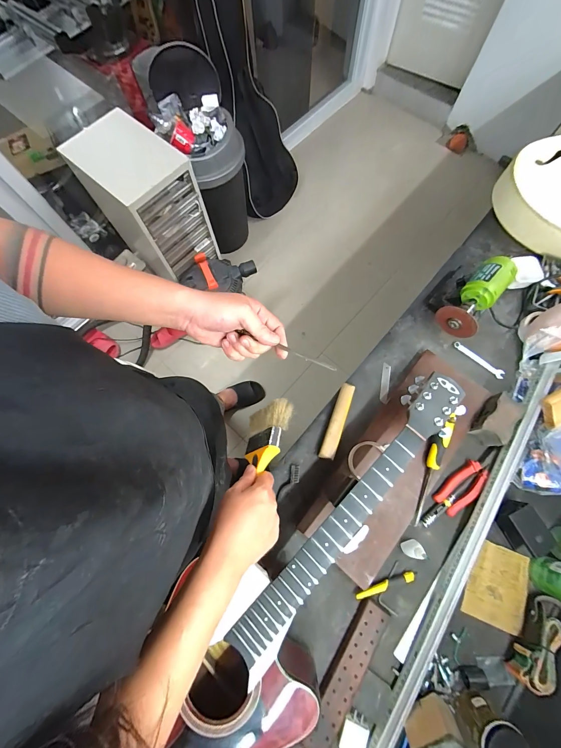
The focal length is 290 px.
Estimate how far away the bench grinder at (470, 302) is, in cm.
68.7
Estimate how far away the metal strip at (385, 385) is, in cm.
69.5
